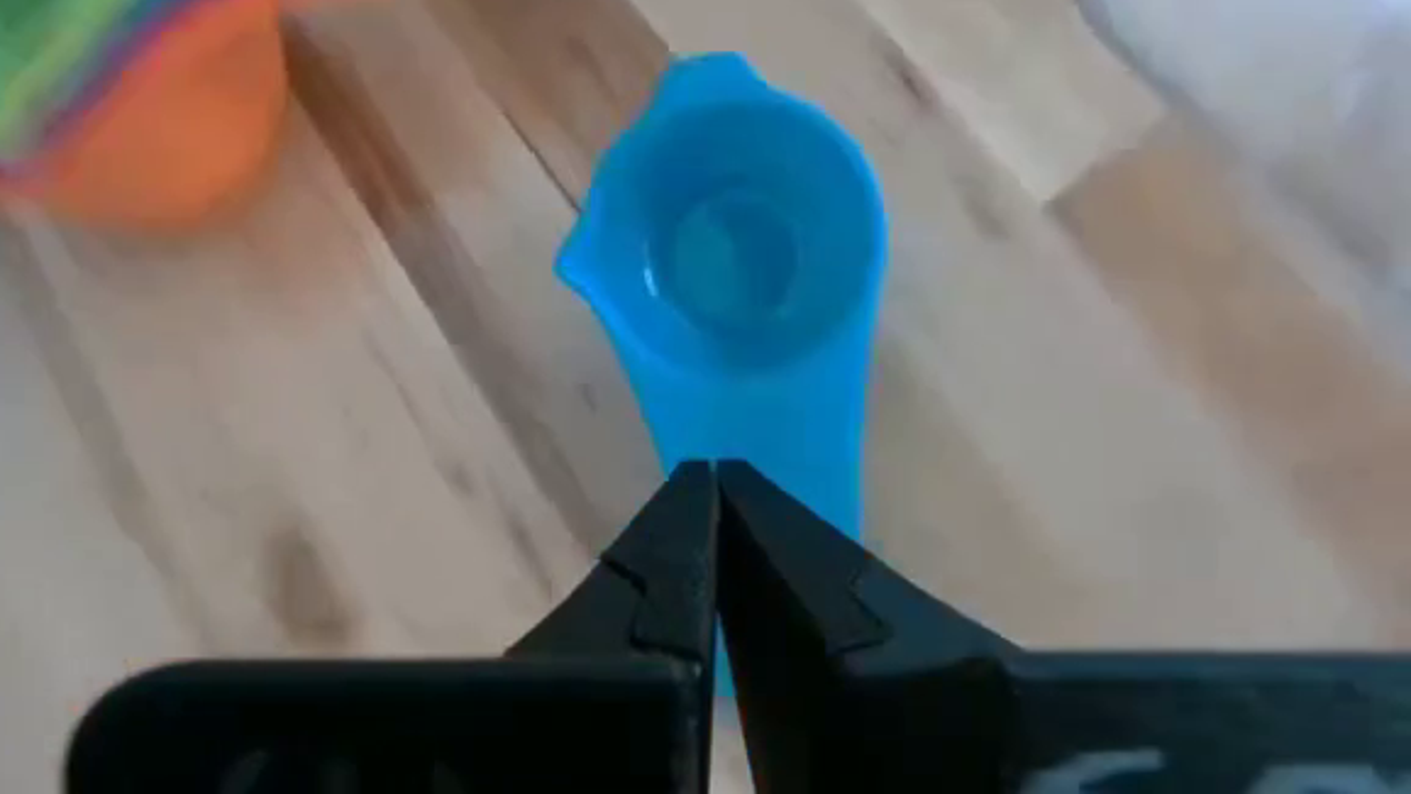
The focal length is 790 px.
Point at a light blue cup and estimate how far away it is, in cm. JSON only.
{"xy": [723, 247], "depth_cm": 17.9}
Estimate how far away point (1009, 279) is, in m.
0.180
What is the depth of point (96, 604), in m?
0.202
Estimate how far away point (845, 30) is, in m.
0.196
